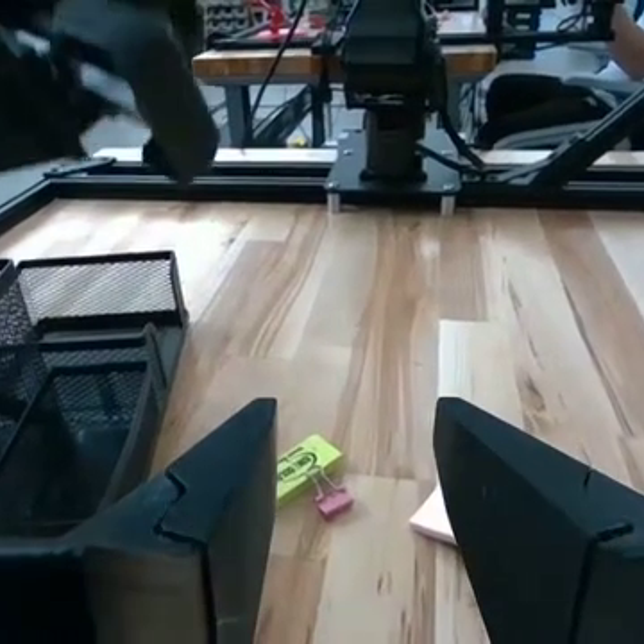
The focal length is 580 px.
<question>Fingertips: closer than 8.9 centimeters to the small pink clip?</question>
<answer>No</answer>
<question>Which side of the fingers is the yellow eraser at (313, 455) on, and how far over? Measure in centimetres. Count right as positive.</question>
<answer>-0.9</answer>
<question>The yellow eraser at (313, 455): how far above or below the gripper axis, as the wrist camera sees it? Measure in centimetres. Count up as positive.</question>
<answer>-10.0</answer>
